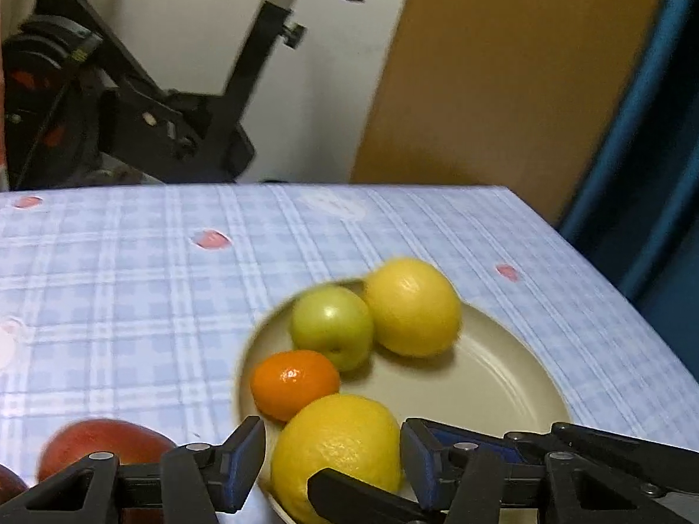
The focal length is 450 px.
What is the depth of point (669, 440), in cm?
28.3
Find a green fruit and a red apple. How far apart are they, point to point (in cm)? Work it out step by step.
Green fruit: at (330, 321), depth: about 23.1 cm
Red apple: at (137, 444), depth: about 13.9 cm
Difference in the image plane: about 7.9 cm
Depth difference = 23.1 - 13.9 = 9.2 cm
Straight-line distance = sqrt(difference in the image plane^2 + depth difference^2) = sqrt(7.9^2 + 9.2^2) = 12.1 cm
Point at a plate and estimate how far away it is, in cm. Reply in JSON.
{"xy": [487, 386], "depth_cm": 27.4}
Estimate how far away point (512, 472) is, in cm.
9.4
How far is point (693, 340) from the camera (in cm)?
40.2
